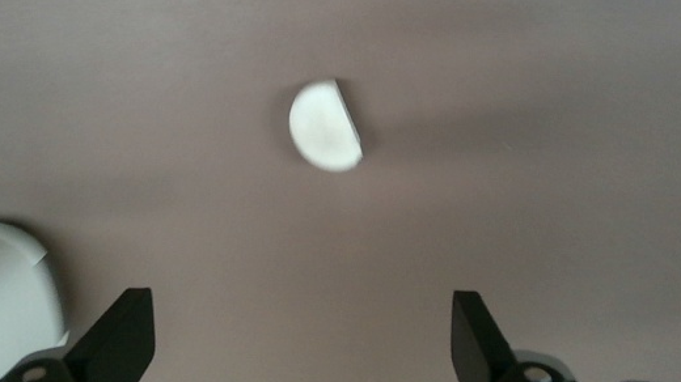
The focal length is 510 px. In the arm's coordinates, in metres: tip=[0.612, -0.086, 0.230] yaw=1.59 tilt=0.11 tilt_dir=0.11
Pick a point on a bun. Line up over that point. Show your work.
Bun: at (325, 127)
Going straight down, the gripper lands at: (316, 161)
Gap right in the picture ≈ 0.006 m
Gap up in the picture ≈ 0.025 m
Picture right, in the arm's axes = (cos(yaw), sin(yaw)) = (cos(1.59), sin(1.59)) = (-0.019, 1.000)
Picture up, in the arm's axes = (-sin(yaw), cos(yaw)) = (-1.000, -0.019)
Move = gap right · picture right + gap up · picture up = 0.006 · (-0.019, 1.000) + 0.025 · (-1.000, -0.019) = (-0.025, 0.006) m
New position = tip + move = (0.612, -0.086) + (-0.025, 0.006) = (0.587, -0.080) m
Distance to move = √((-0.025)² + 0.006²) = 0.026 m
Lined up before moving (within 0.02 m)? 0.026 ≥ 0.02, so no
